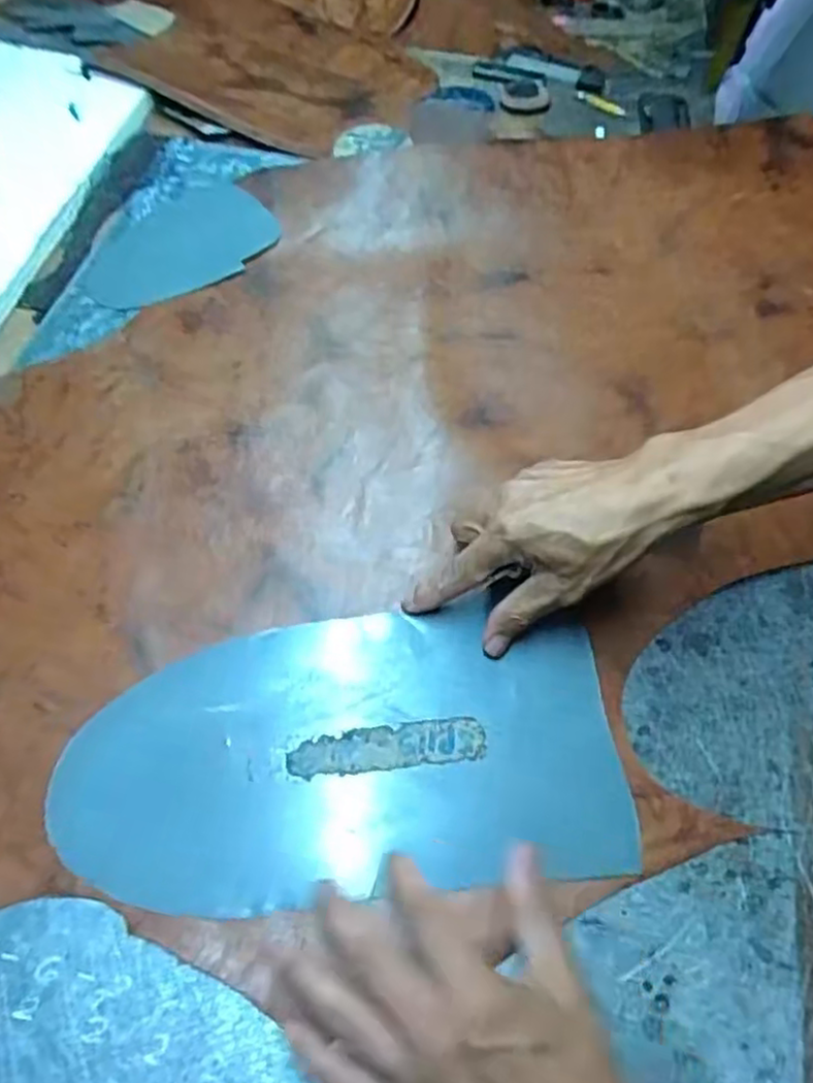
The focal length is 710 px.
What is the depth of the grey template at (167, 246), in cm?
61.1
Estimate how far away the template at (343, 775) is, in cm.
39.6
